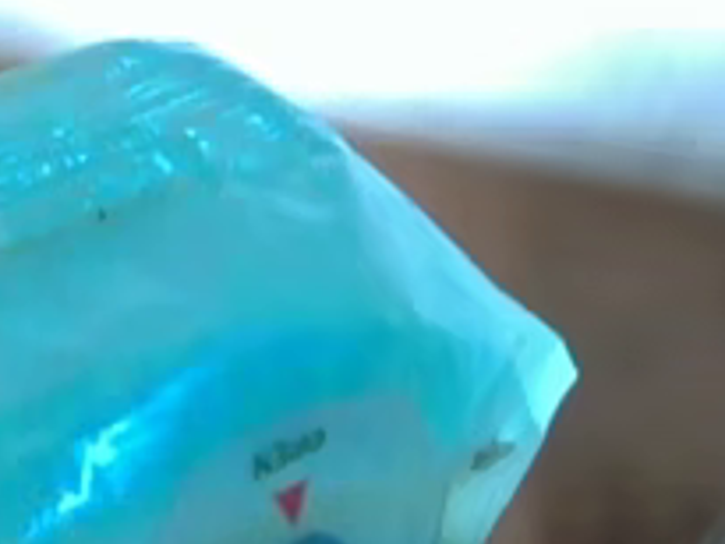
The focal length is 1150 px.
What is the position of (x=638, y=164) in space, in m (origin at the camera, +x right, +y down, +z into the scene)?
(0.120, -0.048, 0.553)

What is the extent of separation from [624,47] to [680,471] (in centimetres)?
17.6

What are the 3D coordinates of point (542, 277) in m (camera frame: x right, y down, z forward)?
(0.072, 0.003, 0.503)

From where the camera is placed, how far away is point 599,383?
1.587 feet

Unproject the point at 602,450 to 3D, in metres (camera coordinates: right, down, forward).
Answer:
(0.090, 0.070, 0.469)

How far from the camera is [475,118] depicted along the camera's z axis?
53.5 centimetres

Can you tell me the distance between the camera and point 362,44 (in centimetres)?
50.8

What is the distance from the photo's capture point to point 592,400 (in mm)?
478

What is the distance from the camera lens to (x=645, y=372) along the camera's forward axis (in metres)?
0.494

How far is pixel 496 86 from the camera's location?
0.531 metres

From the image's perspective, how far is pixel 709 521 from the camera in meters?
0.466

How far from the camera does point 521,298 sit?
494 mm

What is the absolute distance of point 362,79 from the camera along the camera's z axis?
1.729 ft
